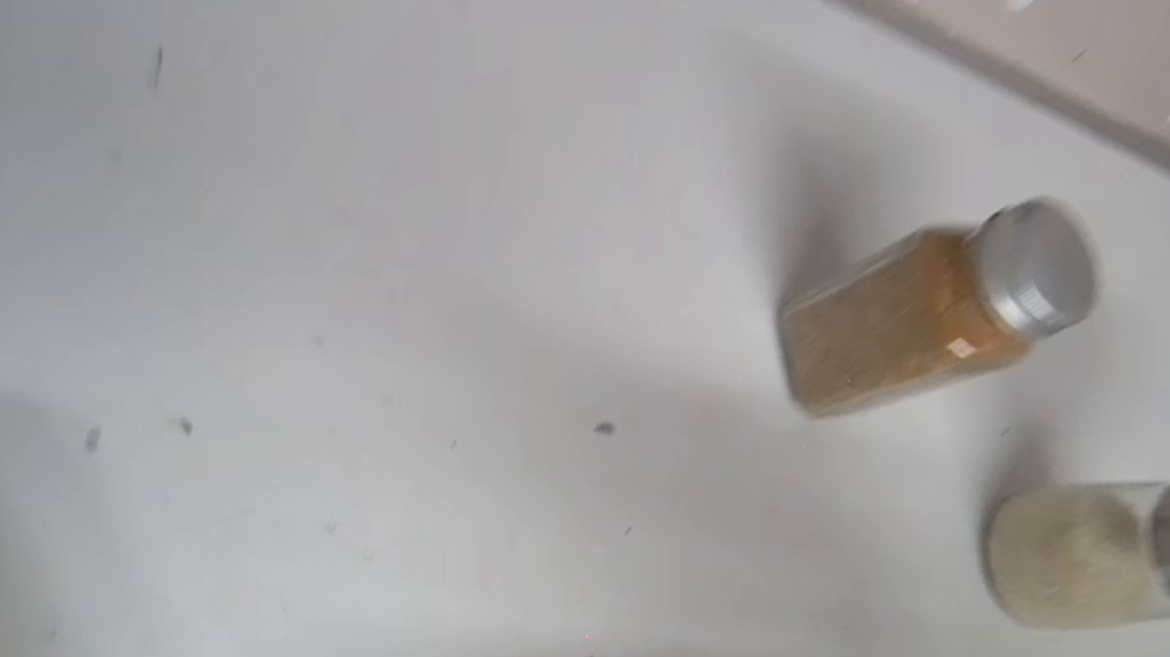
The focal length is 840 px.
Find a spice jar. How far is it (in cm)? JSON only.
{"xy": [945, 309], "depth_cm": 29.3}
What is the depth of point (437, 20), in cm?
32.5
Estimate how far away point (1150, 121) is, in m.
0.565
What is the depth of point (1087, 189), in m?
0.492
